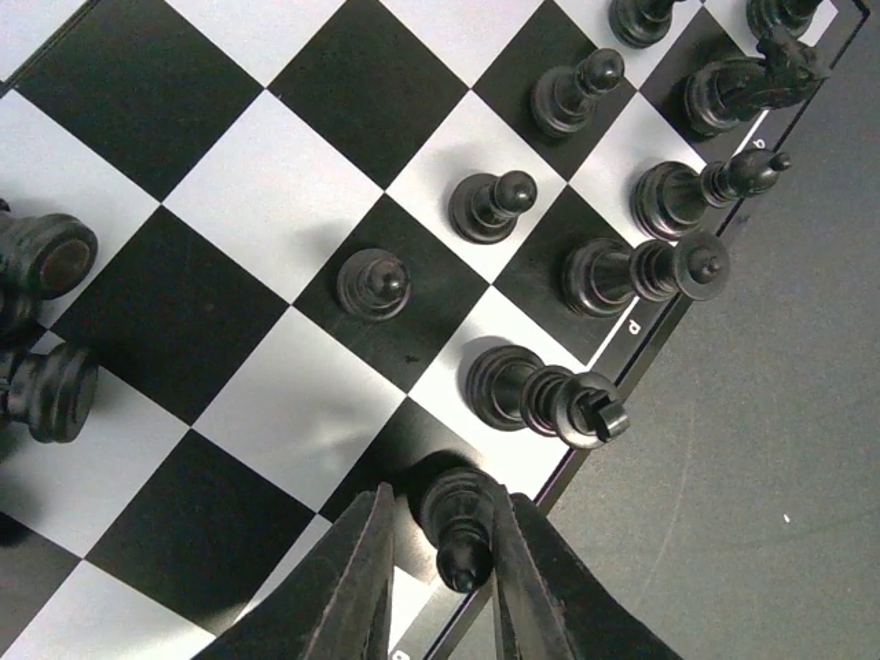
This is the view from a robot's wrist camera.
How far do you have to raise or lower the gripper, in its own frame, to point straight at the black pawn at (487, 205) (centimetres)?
Move 4.7 cm up.
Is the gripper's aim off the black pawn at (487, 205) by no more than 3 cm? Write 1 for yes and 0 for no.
0
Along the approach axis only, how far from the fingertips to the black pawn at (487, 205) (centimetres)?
The black pawn at (487, 205) is 4.1 cm ahead.
